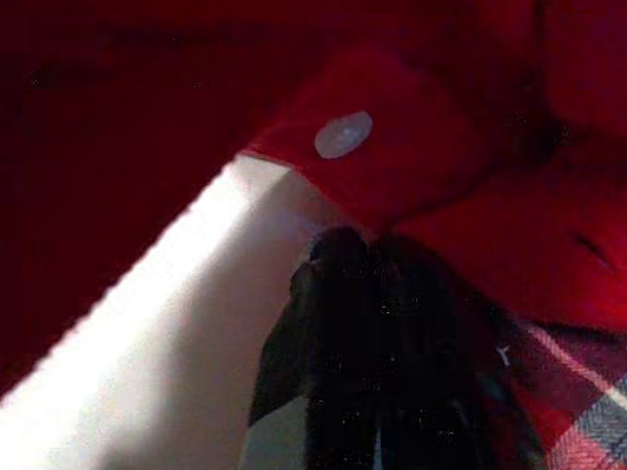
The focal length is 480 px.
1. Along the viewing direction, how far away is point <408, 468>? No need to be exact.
6 centimeters
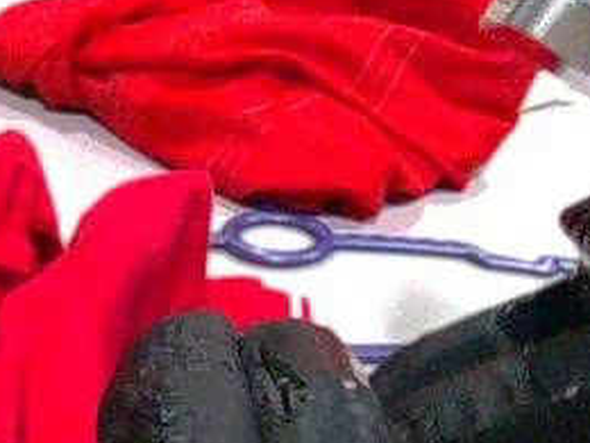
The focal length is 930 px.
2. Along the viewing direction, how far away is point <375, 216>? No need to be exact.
40 centimeters
